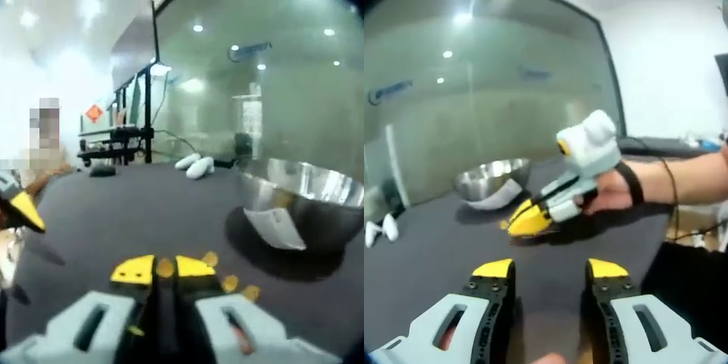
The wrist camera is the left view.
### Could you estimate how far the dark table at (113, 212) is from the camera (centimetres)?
24.5 cm.

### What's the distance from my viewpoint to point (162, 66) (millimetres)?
Close to 1075 mm.

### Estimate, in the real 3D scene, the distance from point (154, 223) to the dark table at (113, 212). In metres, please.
Around 0.077 m, point to point.

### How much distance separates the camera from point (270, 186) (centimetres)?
Maybe 11.1 cm.

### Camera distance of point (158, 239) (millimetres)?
Looks like 188 mm.

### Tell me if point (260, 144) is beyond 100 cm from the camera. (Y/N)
N

